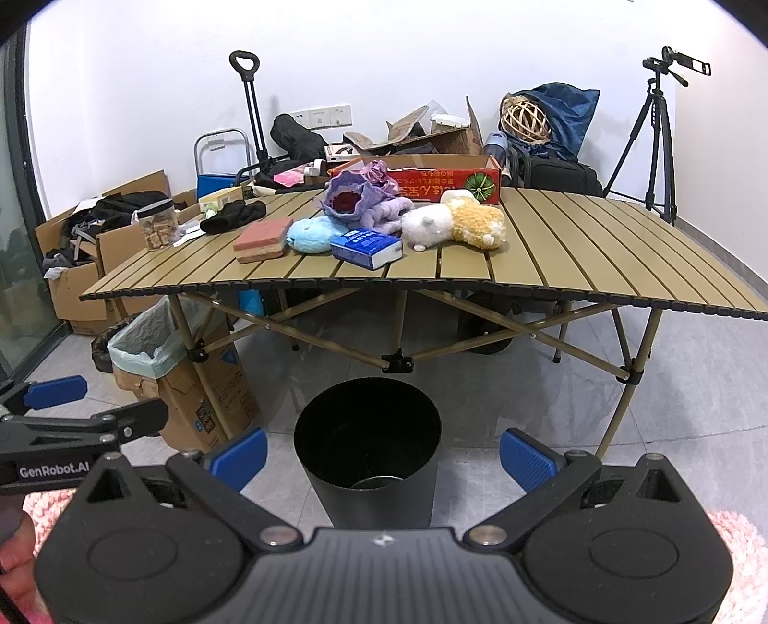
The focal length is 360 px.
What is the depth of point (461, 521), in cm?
64.7
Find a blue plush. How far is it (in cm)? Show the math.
Pixel: (312, 233)
Edge pixels: (285, 240), (348, 230)
Size in pixels = √((348 − 285)² + (240 − 230)²) = 64 px
Physical size ≈ 8.7 cm
Distance = focal length × physical size / size in pixels = 360 × 8.7 / 64 = 48.9 cm
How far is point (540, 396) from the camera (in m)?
0.898
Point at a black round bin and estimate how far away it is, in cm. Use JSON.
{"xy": [366, 446], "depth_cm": 66.7}
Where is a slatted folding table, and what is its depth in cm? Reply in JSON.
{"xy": [575, 249], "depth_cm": 44.4}
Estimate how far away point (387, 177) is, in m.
0.528
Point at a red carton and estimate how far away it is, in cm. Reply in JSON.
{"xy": [446, 180], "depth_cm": 62.1}
